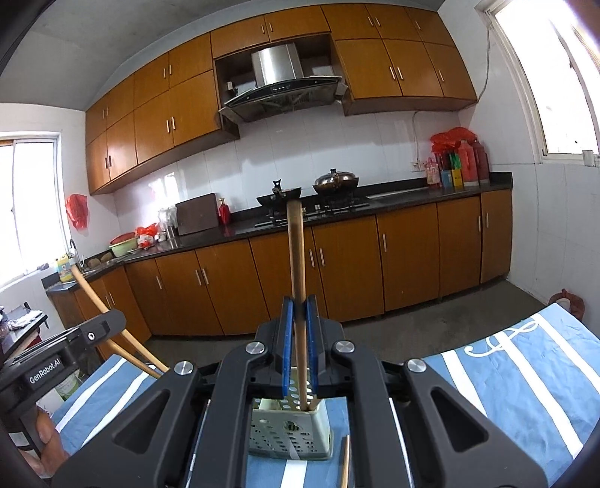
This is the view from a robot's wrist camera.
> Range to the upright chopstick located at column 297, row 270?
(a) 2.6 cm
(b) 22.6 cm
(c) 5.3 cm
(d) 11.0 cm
d
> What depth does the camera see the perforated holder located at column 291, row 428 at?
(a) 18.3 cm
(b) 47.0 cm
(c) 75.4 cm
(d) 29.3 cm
a
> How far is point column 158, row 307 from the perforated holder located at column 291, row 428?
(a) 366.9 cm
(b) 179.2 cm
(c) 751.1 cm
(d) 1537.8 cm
b
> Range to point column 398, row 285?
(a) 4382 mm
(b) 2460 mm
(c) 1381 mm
c
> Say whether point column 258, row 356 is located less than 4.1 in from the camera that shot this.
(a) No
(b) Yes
b
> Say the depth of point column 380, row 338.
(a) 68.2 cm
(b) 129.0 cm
b
